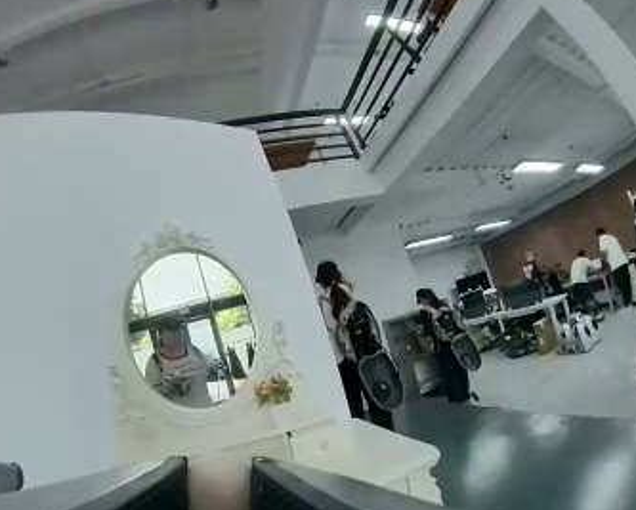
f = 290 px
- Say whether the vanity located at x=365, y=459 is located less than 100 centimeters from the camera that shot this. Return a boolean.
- True
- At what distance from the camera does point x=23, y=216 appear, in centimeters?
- About 73.3 centimeters
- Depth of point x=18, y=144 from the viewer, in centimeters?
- About 83.5 centimeters
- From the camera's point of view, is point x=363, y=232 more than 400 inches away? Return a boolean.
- False
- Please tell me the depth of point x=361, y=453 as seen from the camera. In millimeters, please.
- About 667 millimeters
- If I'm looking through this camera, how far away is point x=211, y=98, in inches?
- About 185.0 inches
